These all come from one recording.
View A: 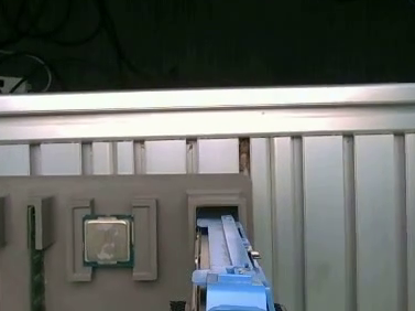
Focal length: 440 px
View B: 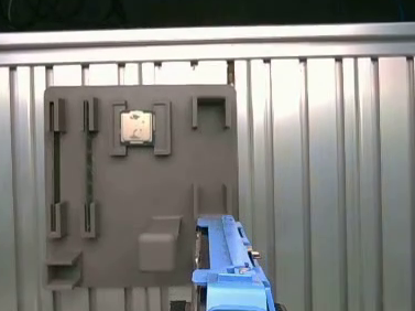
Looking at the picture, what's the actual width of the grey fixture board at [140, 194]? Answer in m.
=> 0.203 m.
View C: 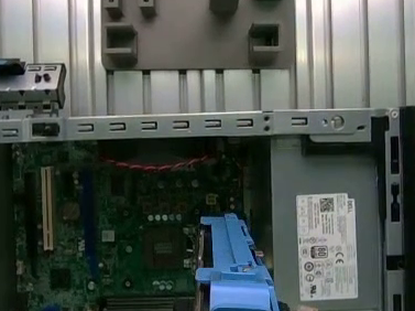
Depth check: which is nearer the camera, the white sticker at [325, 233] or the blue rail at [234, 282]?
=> The blue rail.
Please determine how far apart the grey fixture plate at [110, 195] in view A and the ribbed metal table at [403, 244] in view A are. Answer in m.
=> 0.227 m.
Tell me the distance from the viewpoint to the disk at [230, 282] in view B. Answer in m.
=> 0.134 m.
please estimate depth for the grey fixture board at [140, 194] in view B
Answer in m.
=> 0.470 m.
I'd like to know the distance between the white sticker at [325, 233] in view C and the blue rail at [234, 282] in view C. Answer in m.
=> 0.202 m.
